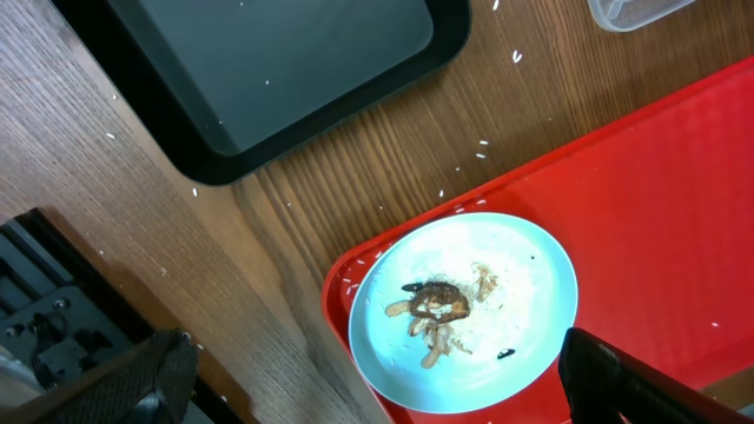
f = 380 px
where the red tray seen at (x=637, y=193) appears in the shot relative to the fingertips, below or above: above
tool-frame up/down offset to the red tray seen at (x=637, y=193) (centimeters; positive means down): 4.8
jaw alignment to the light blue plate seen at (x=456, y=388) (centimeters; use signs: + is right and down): [7.0, 21.4]
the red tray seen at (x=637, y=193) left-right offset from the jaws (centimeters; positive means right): 20.9
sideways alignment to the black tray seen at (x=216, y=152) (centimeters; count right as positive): -10.6
